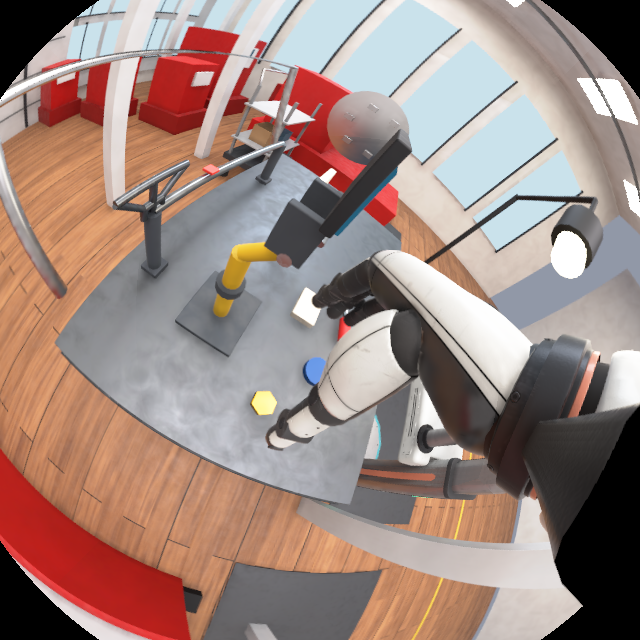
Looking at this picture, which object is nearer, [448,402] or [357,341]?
[448,402]

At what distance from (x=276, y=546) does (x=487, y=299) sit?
20.527ft

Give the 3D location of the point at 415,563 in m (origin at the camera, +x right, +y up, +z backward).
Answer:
(0.309, -0.788, -0.414)

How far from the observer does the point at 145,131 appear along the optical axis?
1541mm

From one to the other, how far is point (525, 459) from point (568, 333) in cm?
763.8

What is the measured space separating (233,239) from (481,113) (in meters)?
4.705

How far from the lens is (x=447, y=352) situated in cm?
7.8

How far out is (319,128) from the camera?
2091mm

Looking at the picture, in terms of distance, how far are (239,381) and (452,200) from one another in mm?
4928

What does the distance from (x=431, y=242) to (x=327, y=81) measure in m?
3.298

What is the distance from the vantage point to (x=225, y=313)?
0.471 m

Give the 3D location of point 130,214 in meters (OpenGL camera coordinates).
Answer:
(-1.418, 0.790, -1.222)

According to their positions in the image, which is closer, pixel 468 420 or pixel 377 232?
pixel 468 420

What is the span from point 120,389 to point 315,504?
1162mm

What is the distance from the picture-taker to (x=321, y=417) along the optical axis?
13.1 cm

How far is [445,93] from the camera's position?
2.139m

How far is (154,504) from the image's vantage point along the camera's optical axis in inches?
27.97

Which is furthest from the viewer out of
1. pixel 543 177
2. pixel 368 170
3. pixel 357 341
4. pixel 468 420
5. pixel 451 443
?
pixel 543 177

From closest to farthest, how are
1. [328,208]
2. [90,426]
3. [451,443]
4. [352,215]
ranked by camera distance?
[352,215], [328,208], [451,443], [90,426]

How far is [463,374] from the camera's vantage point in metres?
0.070

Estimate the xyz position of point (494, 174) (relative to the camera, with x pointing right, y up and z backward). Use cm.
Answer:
(320.7, 267.4, -286.5)

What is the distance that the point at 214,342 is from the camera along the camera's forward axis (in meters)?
0.449

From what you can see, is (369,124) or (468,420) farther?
(369,124)
